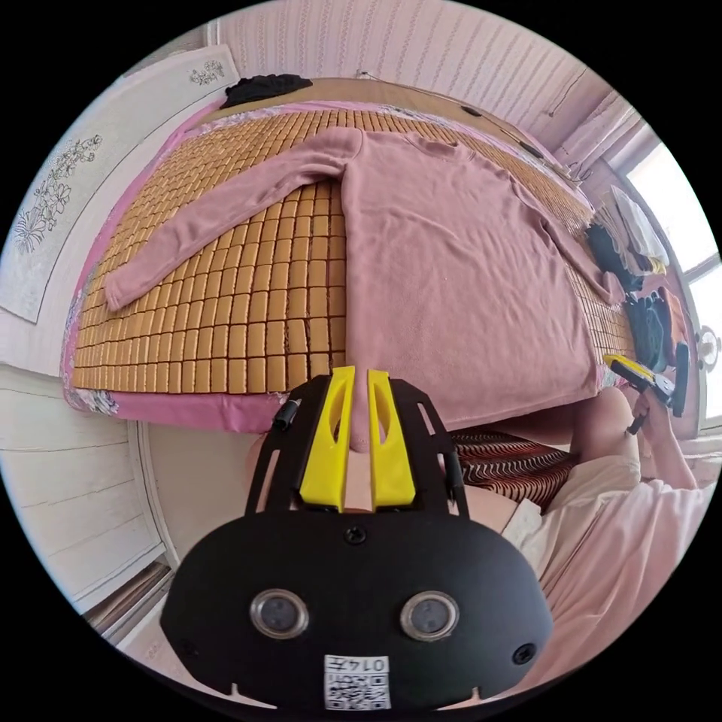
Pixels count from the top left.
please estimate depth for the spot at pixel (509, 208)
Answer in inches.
13.3 in.
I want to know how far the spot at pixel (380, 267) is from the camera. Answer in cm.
25.6 cm.
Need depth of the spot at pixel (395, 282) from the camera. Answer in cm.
25.5 cm.
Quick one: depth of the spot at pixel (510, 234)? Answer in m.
0.311 m.
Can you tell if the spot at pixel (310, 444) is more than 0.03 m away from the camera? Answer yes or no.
Yes.
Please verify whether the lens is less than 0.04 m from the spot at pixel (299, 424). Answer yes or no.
No.
